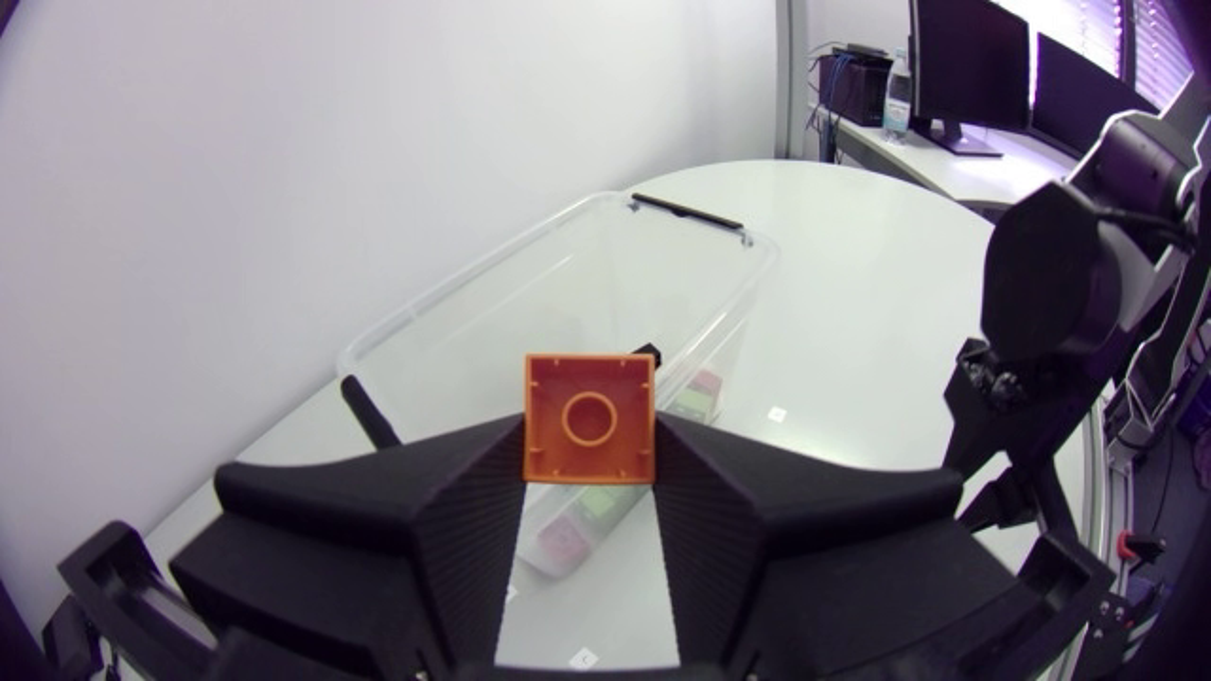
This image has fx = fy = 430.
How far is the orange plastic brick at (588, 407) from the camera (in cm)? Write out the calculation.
Actual size ≈ 3.3 cm
Opposite edges: (588, 354), (588, 483)
Size in pixels = 483 - 354 = 129 px
Distance from the camera = focal length · actual size / size in pixels = 430 · 3.3 / 129 = 11.0 cm
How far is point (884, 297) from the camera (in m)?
0.478
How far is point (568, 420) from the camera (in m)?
0.104
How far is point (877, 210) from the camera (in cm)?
65.2
